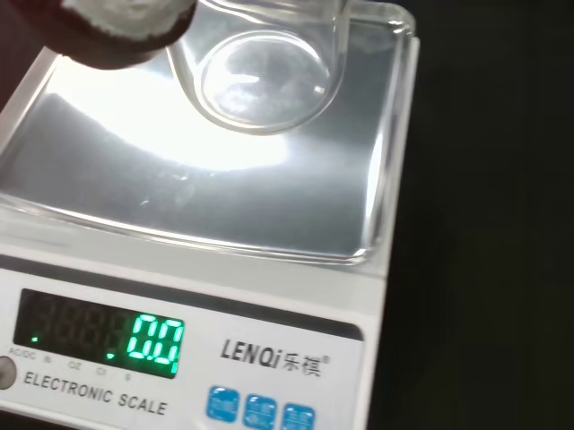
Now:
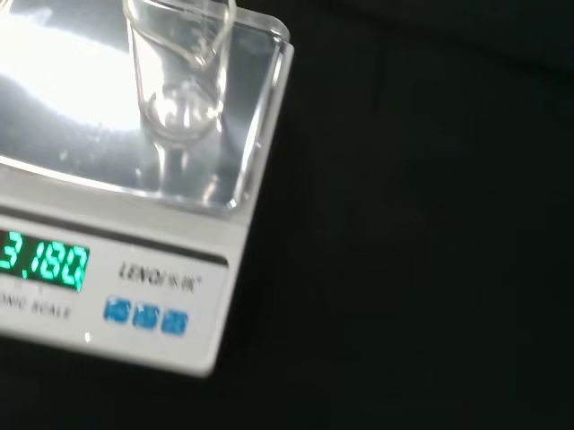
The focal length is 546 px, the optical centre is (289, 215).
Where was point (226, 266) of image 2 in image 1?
[361, 339]
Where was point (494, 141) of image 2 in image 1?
out of view
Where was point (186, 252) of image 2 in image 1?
[306, 320]
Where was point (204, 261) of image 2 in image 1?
[331, 332]
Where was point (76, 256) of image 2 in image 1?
[169, 332]
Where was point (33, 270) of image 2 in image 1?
[120, 351]
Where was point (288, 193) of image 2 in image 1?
[429, 227]
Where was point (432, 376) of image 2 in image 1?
out of view
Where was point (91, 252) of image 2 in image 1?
[186, 325]
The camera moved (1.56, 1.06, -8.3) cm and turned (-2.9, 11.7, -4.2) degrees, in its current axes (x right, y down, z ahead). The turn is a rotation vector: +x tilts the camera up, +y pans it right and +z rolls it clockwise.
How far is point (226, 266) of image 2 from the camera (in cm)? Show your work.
In image 1: (361, 339)
Lens distortion: small
Without the rotation = (361, 339) rotated by (2.9, -11.7, 4.2) degrees = (241, 311)
Parallax in y = 311 - 266 = 45 px
Pixels from centre = 311 - 215 = 96 px
Depth = (focal length * move down - pixels from centre * move ahead) / parallax = (546 * 1.06 - 96 * (-8.3)) / 45 = (578.76 - (-796.8)) / 45 = 1375.56 / 45 = 30.6 cm
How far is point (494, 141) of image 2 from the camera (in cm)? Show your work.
In image 1: out of view, so can't triangulate
Depth by eye ≈ 46.3 cm
